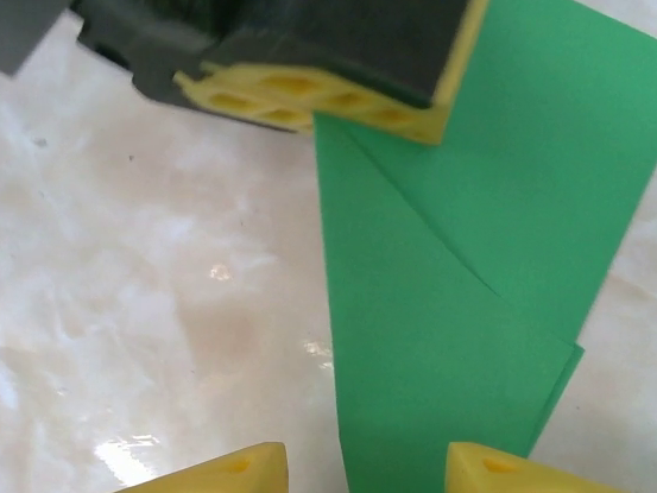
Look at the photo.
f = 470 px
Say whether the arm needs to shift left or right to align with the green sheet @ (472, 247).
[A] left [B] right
B
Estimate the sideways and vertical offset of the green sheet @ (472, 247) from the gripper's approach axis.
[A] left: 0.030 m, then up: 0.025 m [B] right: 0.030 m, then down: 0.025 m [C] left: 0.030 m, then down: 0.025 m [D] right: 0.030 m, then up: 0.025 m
D
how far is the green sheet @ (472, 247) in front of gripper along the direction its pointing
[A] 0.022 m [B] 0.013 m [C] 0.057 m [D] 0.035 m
C
